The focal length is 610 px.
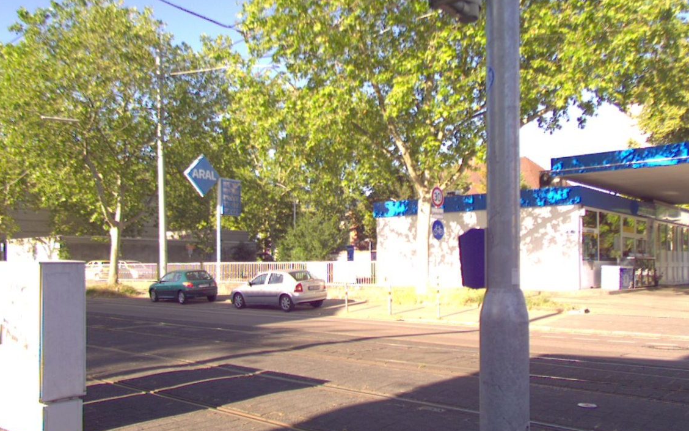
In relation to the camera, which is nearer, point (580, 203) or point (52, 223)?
point (580, 203)

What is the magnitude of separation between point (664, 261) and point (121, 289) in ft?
92.8

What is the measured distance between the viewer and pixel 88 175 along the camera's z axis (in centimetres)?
3652

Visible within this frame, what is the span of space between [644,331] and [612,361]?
637 centimetres

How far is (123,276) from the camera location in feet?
120

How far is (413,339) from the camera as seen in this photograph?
11348mm

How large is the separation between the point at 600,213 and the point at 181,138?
69.9ft

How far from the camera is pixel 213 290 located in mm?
25902

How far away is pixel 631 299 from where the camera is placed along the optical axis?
19.7m

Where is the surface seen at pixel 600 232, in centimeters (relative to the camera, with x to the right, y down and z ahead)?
(1027, 67, 2451)

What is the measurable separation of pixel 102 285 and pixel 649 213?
31.4 meters

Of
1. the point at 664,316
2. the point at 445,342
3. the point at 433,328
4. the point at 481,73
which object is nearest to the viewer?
the point at 481,73

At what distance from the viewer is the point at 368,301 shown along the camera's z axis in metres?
22.4

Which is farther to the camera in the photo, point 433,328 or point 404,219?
point 404,219

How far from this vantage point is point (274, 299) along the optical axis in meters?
21.5

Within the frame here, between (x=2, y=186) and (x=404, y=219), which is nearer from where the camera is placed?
(x=404, y=219)

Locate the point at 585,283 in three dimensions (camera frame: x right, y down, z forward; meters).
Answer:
(9.14, 2.51, 23.04)

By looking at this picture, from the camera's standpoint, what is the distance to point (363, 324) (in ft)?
52.2

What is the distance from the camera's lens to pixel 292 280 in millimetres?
21209

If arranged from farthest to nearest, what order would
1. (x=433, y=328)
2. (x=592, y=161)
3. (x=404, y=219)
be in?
(x=404, y=219), (x=592, y=161), (x=433, y=328)

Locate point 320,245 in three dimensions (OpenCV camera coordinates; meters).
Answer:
(-1.25, 1.55, 31.83)

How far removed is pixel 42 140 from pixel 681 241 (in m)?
35.1

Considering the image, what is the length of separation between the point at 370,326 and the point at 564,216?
11245 millimetres
